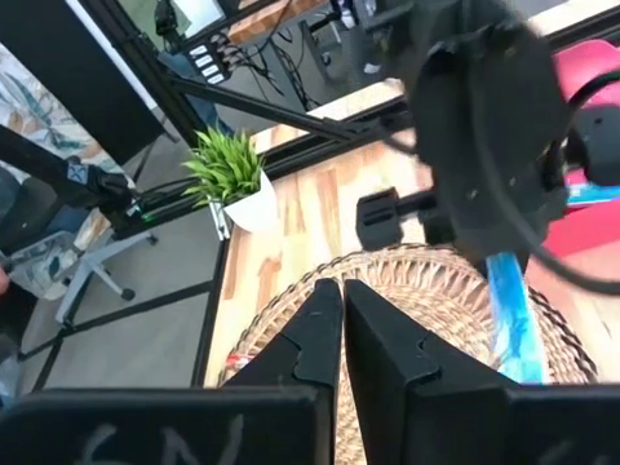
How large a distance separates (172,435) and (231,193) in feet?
1.88

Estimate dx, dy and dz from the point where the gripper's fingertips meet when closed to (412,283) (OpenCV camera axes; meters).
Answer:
(0.102, 0.038, 0.352)

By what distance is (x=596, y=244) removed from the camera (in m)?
0.40

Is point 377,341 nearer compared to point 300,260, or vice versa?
point 377,341

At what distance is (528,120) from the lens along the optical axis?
18.1 cm

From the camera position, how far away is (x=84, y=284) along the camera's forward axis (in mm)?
2386

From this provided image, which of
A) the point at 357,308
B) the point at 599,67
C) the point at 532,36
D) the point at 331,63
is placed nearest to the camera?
the point at 357,308

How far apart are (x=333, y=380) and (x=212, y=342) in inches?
20.05

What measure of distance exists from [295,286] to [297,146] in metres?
0.30

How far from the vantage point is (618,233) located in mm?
387

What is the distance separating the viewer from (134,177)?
313.1cm

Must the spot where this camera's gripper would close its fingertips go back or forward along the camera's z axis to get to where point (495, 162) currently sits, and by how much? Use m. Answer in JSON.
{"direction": "forward", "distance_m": 0.084}

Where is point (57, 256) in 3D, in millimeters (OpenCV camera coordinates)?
(-1361, 128, 2245)

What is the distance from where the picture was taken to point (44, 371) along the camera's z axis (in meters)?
2.02

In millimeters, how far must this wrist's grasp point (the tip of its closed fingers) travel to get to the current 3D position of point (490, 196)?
131

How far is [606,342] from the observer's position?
344 millimetres

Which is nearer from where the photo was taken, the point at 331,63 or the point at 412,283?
the point at 412,283

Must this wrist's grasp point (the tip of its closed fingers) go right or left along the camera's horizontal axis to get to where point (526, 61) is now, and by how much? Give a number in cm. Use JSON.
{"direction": "right", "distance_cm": 7.5}

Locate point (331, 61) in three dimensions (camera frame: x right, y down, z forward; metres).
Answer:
(0.139, -1.120, 2.736)

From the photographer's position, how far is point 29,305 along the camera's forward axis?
7.848ft

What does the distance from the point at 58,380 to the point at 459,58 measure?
7.486 ft

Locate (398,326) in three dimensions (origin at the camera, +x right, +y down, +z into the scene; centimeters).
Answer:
(1.6, 1.7, 7.8)

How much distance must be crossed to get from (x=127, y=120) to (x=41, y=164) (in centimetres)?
272.7

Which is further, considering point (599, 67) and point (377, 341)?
point (599, 67)

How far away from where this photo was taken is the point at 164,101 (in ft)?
2.02

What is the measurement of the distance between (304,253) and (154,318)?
158.1 cm

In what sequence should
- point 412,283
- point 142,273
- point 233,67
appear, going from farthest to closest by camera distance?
point 142,273
point 233,67
point 412,283
